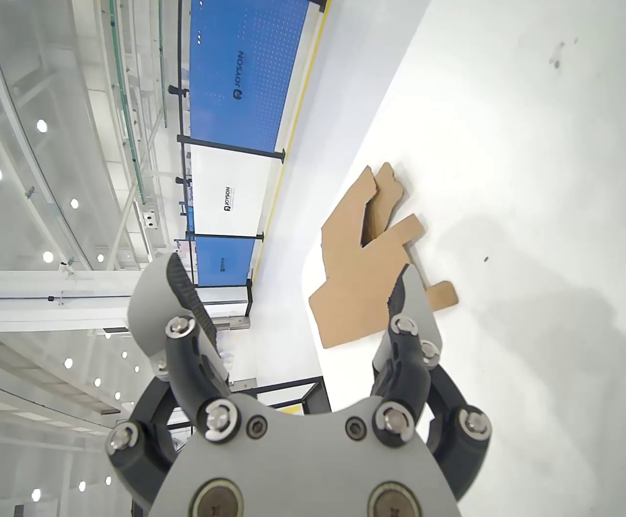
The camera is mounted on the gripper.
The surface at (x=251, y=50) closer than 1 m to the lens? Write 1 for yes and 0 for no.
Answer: 0
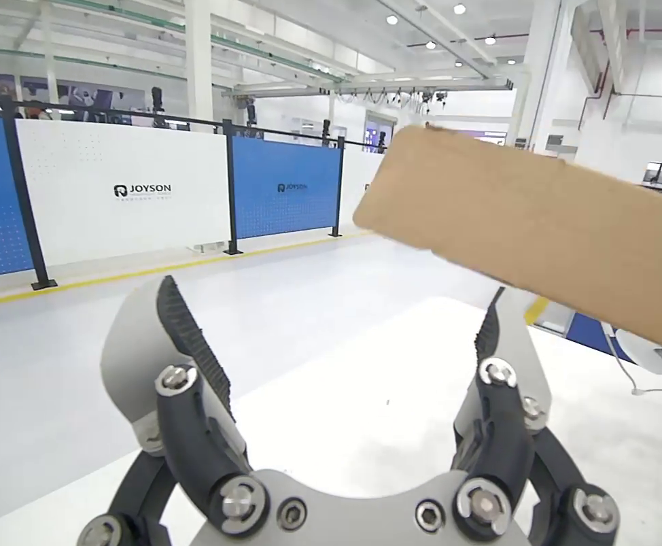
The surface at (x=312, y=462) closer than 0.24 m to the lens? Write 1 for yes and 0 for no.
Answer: 0
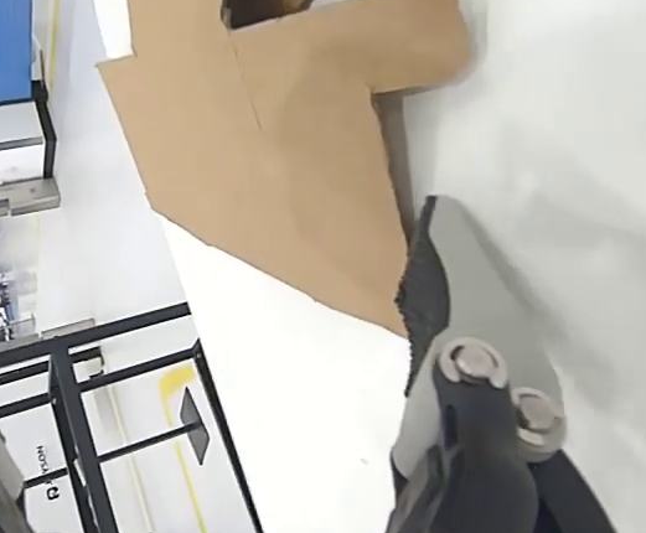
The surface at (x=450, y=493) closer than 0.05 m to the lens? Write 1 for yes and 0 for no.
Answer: 0
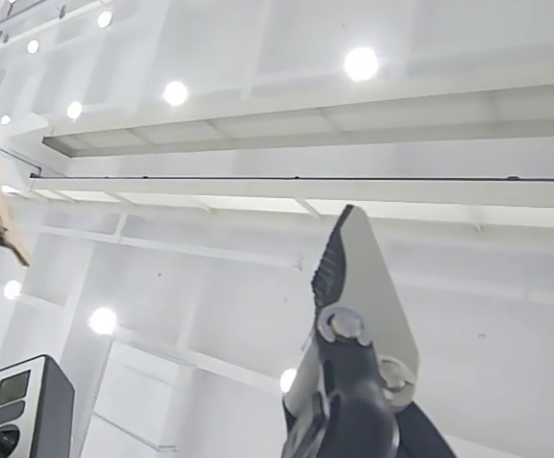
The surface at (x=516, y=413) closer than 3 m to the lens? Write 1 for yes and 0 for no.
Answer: 0
